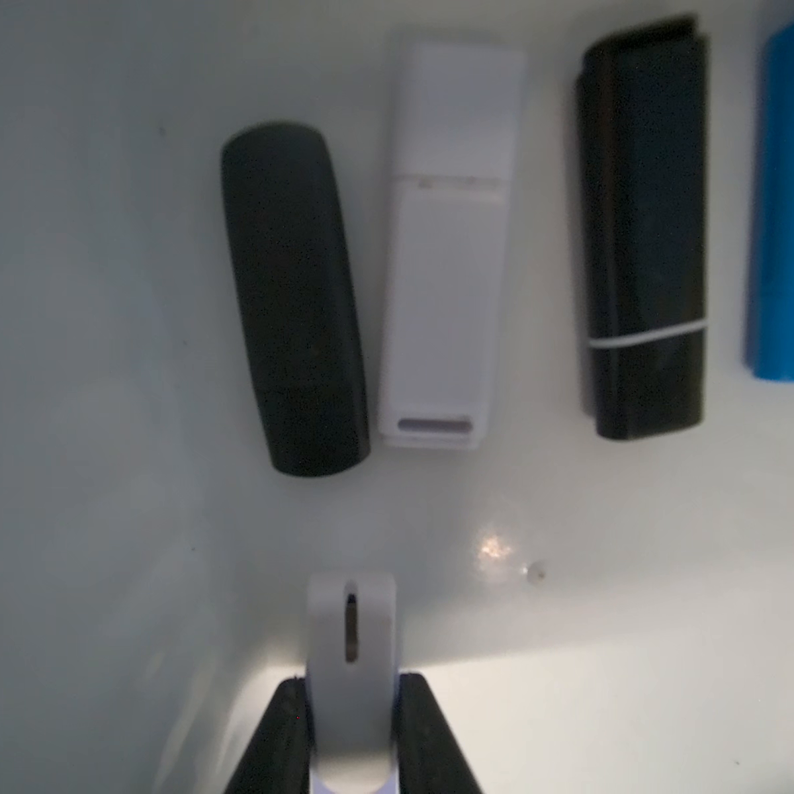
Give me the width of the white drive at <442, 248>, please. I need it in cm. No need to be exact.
Approximately 2 cm
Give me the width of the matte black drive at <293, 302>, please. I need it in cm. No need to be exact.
Approximately 2 cm
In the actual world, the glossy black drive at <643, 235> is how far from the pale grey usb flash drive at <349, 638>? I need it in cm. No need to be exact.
Approximately 8 cm
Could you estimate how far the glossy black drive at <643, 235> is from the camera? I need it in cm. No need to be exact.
Approximately 7 cm
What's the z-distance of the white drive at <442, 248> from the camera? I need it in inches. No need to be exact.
Approximately 3 in
